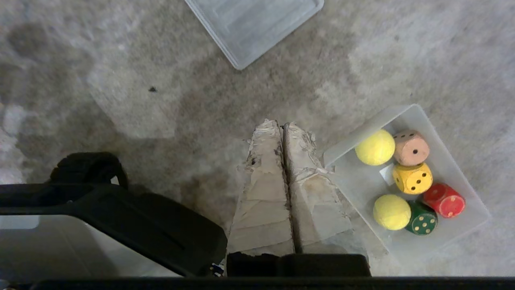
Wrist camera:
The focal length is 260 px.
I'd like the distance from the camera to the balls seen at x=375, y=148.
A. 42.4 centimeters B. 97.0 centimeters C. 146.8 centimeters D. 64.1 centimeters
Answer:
A. 42.4 centimeters
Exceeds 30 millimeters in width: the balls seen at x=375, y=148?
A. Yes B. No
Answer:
A. Yes
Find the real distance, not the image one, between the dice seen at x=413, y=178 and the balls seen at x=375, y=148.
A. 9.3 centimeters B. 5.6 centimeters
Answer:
A. 9.3 centimeters
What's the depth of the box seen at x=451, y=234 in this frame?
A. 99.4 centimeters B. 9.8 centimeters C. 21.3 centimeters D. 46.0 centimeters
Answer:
D. 46.0 centimeters
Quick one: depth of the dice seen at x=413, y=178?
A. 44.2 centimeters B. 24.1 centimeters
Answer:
A. 44.2 centimeters
